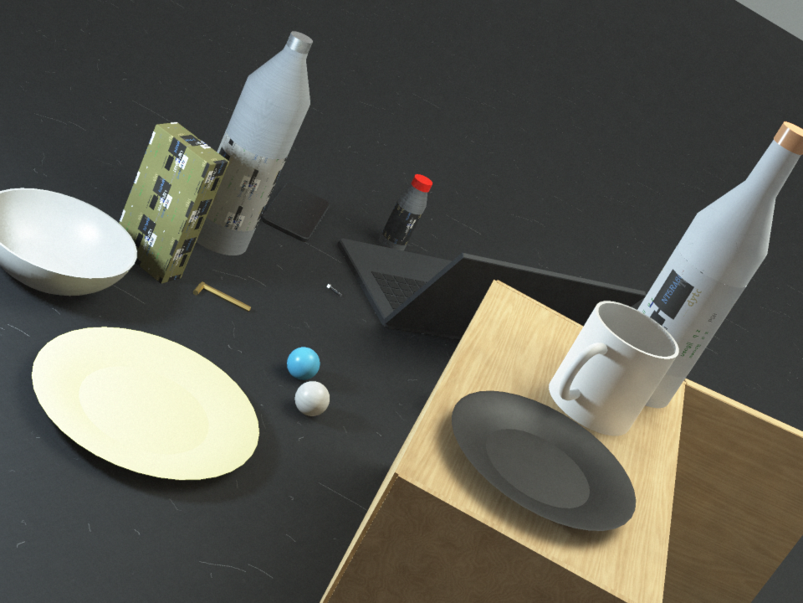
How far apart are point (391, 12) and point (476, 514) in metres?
2.304

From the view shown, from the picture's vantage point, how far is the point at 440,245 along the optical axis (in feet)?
6.767

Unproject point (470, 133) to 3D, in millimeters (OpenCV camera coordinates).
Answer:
(141, -344, 2599)

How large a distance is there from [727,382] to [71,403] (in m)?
1.187

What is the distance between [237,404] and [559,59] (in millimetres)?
2242

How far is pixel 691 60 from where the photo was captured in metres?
4.198

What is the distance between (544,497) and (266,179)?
78.2cm

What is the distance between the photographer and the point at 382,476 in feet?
4.760

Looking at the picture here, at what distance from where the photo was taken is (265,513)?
1.306 metres

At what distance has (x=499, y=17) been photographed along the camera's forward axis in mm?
3549

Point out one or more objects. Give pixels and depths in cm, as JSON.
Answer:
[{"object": "hex key", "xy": [221, 296], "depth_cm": 162.3}, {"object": "bottle", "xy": [258, 146], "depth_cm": 164.7}]

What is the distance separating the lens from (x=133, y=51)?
218.8cm

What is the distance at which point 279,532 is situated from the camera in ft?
4.238

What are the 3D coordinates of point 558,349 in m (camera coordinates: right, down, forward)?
(0.159, 0.049, 1.283)

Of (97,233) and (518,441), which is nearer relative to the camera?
(518,441)

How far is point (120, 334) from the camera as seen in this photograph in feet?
4.702

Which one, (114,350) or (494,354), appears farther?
(114,350)
